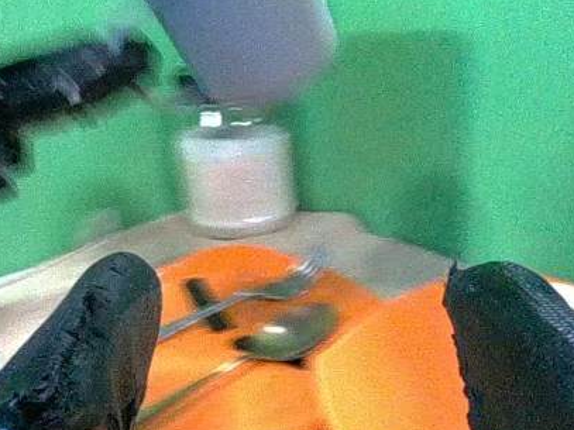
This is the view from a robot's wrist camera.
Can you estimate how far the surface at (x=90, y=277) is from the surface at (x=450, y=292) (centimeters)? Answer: 6.0 cm
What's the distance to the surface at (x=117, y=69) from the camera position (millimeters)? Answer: 258 mm
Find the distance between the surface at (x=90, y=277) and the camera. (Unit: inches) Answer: 3.4 in
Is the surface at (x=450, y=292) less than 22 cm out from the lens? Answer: yes
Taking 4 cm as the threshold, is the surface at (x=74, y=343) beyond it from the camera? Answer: yes
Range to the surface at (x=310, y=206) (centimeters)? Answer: 57.8 cm
